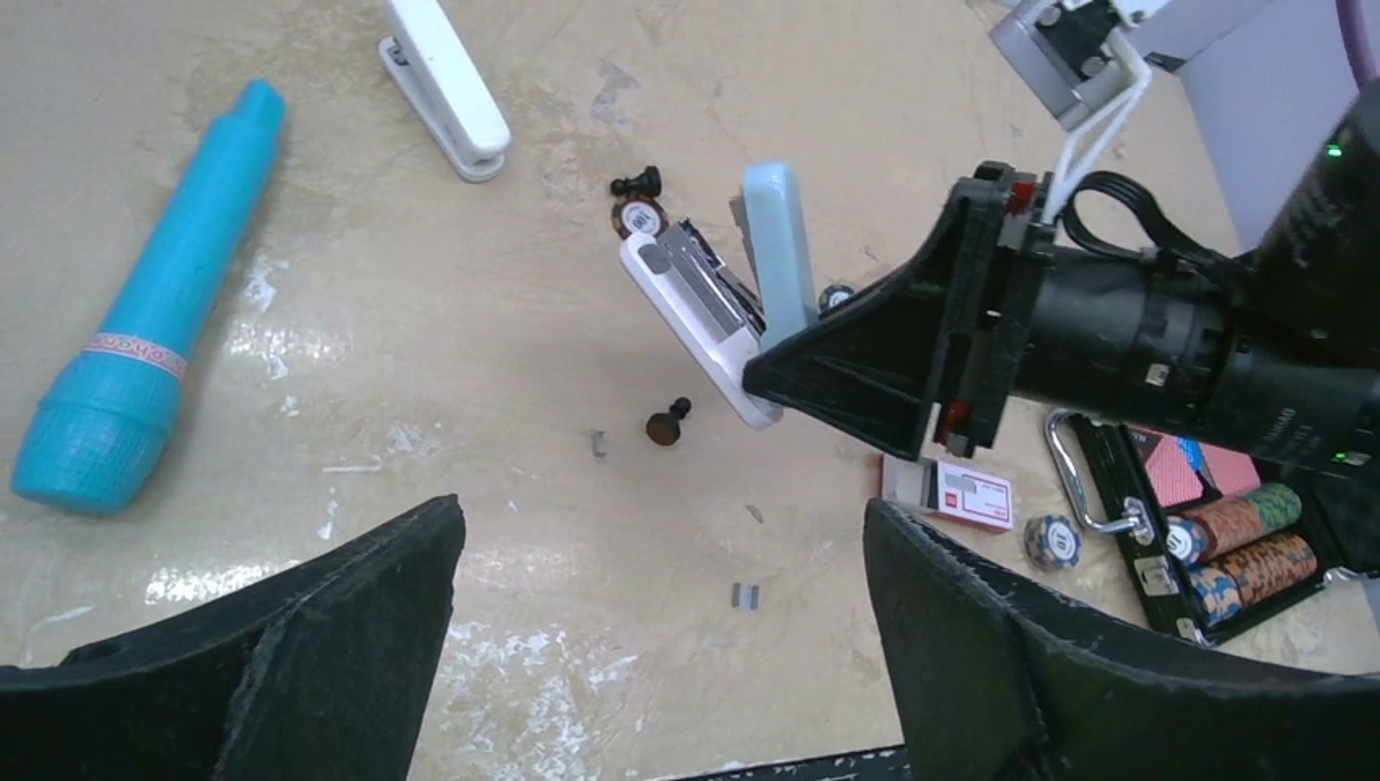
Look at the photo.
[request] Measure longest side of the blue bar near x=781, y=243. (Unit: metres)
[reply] approximately 0.068 metres
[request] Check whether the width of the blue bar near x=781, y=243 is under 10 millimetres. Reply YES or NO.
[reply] NO
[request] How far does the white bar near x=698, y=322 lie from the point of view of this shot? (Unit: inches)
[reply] approximately 11.9 inches
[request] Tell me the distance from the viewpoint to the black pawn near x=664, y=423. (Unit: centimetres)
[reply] approximately 40.8 centimetres
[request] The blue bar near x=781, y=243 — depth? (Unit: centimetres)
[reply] approximately 27.4 centimetres
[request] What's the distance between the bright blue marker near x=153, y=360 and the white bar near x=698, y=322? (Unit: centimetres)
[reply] approximately 23.7 centimetres
